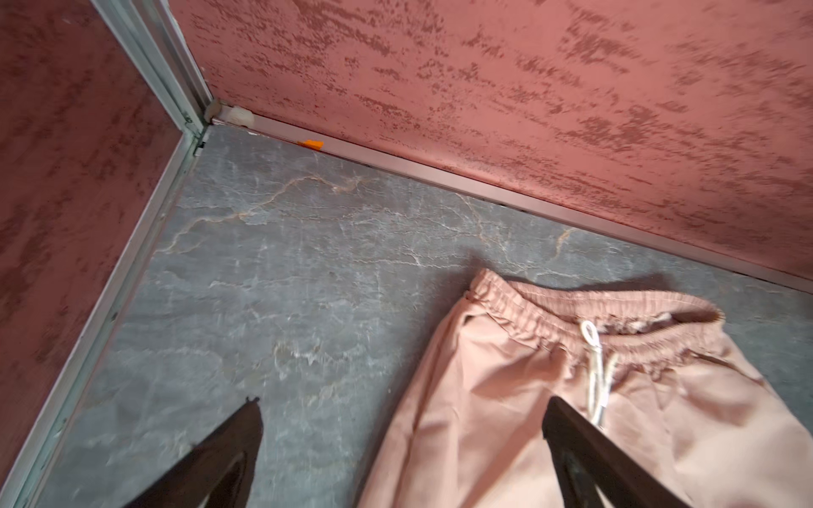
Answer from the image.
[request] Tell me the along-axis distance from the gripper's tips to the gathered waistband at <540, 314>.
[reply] about 17.8 centimetres
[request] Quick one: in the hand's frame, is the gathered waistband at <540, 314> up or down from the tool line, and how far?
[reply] 10.2 centimetres down
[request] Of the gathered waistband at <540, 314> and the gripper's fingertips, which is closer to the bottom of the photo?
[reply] the gripper's fingertips
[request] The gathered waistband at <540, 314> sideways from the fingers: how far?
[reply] 14.7 centimetres right
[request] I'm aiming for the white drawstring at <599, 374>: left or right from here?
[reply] right
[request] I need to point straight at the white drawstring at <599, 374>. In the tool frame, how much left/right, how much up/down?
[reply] 20.9 centimetres right / 15.4 centimetres down
